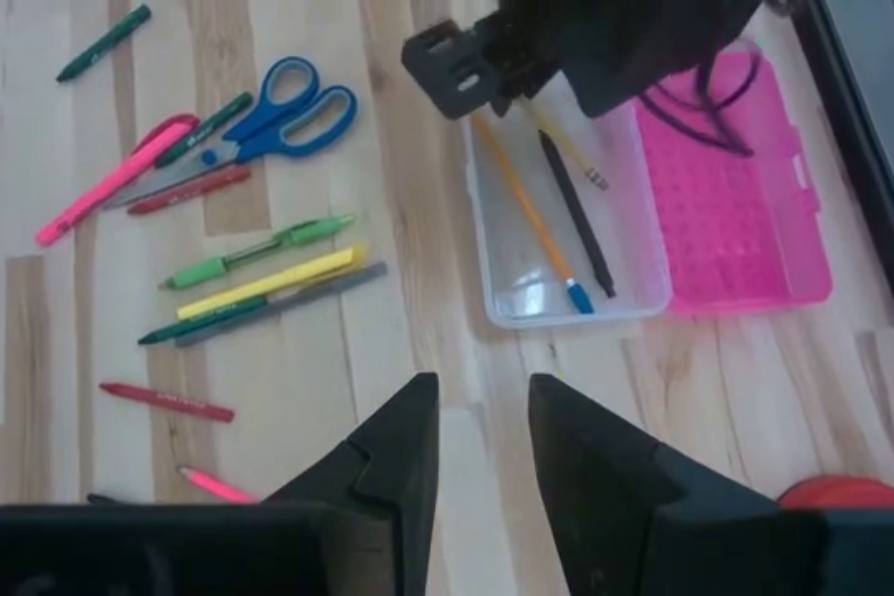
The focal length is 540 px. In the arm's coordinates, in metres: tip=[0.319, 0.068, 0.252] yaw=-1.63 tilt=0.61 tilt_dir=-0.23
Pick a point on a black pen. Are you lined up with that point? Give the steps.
Black pen: at (578, 212)
Spot straight below the gripper: (401, 420)
Error right in the image ≈ 0.133 m
Error up in the image ≈ 0.157 m
Image right, in the arm's axes = (cos(yaw), sin(yaw)) = (cos(-1.63), sin(-1.63)) = (-0.059, -0.998)
Image up, in the arm's axes = (-sin(yaw), cos(yaw)) = (0.998, -0.059)
Move = error right * image right + error up * image up = 0.133 * (-0.059, -0.998) + 0.157 * (0.998, -0.059) = (0.149, -0.142) m
New position = tip + move = (0.319, 0.068) + (0.149, -0.142) = (0.468, -0.074) m
Length of the move = sqrt(0.149^2 + (-0.142)^2) = 0.206 m
Lined up (within 0.02 m)? 0.206 >= 0.02, so no
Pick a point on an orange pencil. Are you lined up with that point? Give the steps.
Orange pencil: at (532, 212)
Spot straight below the gripper: (401, 420)
Error right in the image ≈ 0.096 m
Error up in the image ≈ 0.155 m
Image right, in the arm's axes = (cos(yaw), sin(yaw)) = (cos(-1.63), sin(-1.63)) = (-0.059, -0.998)
Image up, in the arm's axes = (-sin(yaw), cos(yaw)) = (0.998, -0.059)
Move = error right * image right + error up * image up = 0.096 * (-0.059, -0.998) + 0.155 * (0.998, -0.059) = (0.149, -0.105) m
New position = tip + move = (0.319, 0.068) + (0.149, -0.105) = (0.468, -0.037) m
Length of the move = sqrt(0.149^2 + (-0.105)^2) = 0.182 m
Lined up (within 0.02 m)? 0.182 >= 0.02, so no
